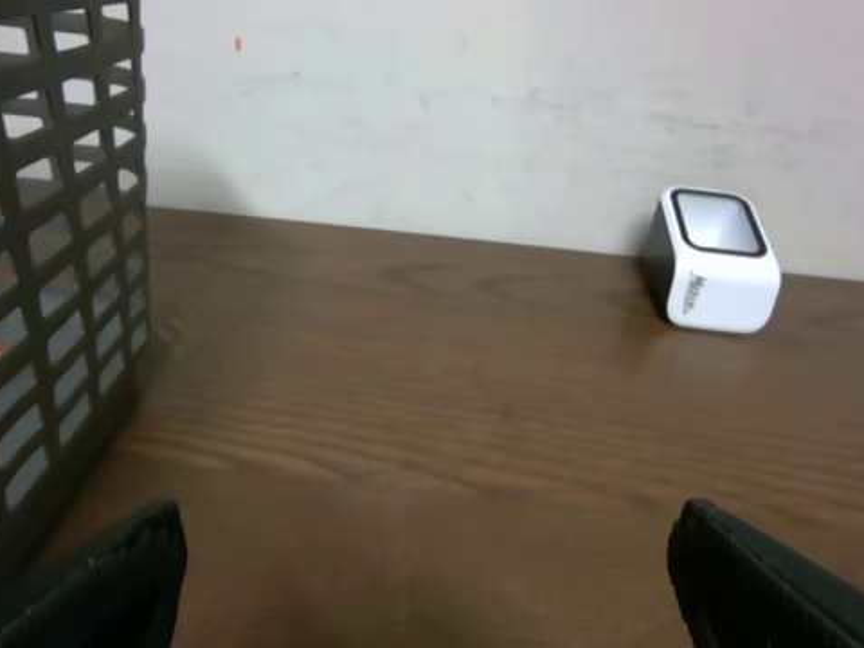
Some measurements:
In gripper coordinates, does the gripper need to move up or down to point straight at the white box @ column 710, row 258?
down
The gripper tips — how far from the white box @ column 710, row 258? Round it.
45 centimetres
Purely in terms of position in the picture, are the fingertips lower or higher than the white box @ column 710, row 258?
lower
